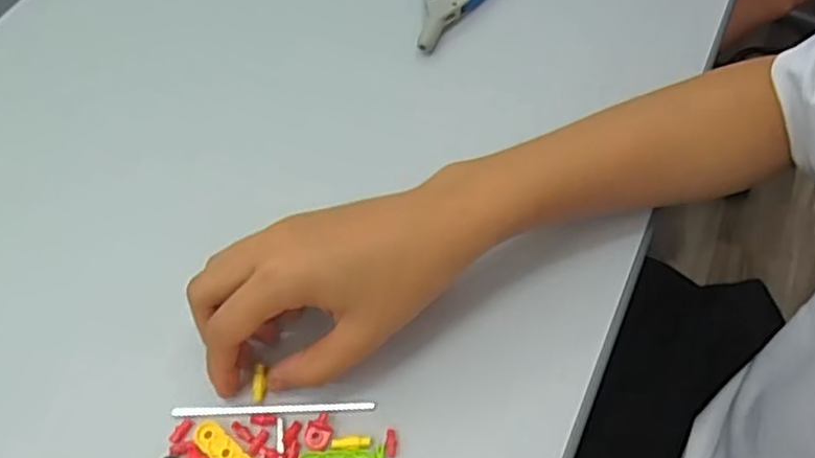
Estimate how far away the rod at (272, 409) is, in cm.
34.3
